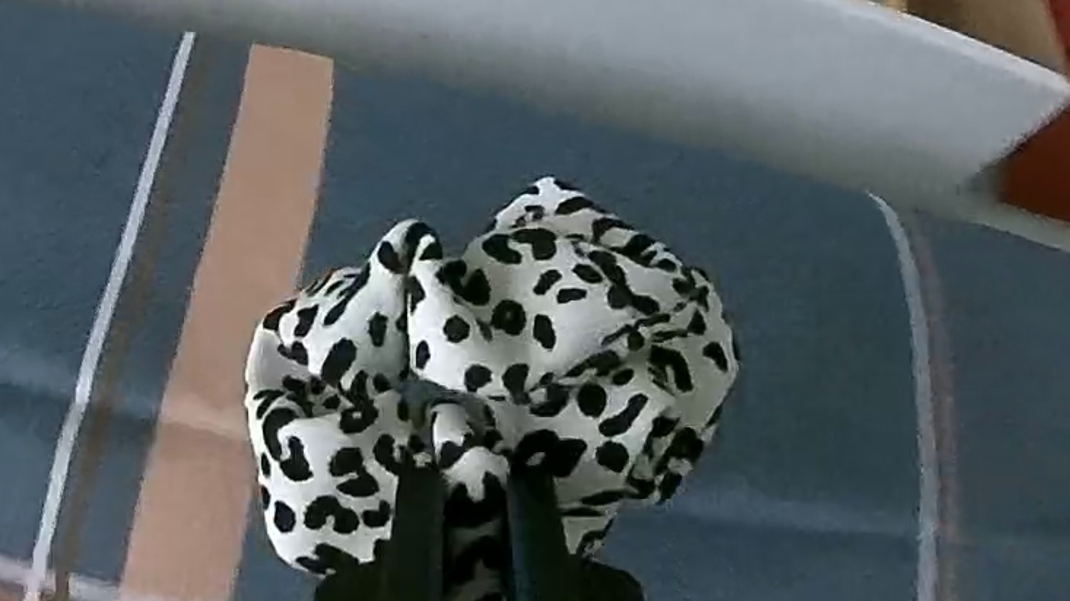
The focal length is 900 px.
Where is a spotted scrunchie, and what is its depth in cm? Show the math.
Location: (567, 352)
Opposite edges: (276, 549), (671, 252)
Size in the image = sqrt((671 - 276)^2 + (549 - 252)^2) = 494 px
Actual size ≈ 7.4 cm
Distance from the camera = focal length * actual size / size in the image = 900 * 7.4 / 494 = 13.5 cm
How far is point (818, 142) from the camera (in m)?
0.314
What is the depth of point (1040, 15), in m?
0.305
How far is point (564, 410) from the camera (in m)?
0.123
